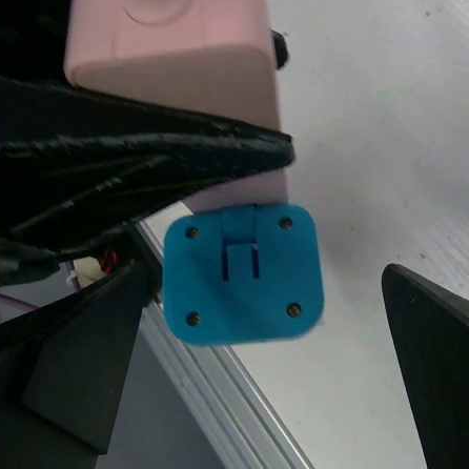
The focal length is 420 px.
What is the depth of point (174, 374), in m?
0.413
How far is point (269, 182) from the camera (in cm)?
15.1
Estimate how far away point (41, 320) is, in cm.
9.2
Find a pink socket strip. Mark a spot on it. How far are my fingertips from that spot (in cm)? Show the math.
Where the fingertips would meet: at (263, 273), depth ≈ 14.9 cm
Pink socket strip: at (178, 38), depth ≈ 7.8 cm
Forward = object depth − fingertip depth = 7.8 − 14.9 = -7.1 cm
Right of the fingertips ≈ -1.6 cm
Down from the fingertips ≈ -5.3 cm
Total distance = √(forward² + right² + down²) = √((-7.1)² + (-1.6)² + (-5.3)²) = 9.0 cm
